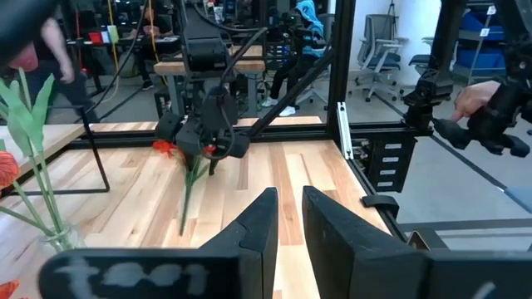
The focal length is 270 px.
Q: Which side of the leaf near (39,110) would you tap to send it away from the middle of the picture, right or left?
A: Right
Q: Before grasping, the arm should get the leaf near (39,110) into the image centre. Should the camera yaw left or right?
A: Left
Q: If an editor dragged the two together until they overlapped, respecting occlusion by depth, which of the leaf near (39,110) or the flower near (13,171) would get covered?
A: The leaf
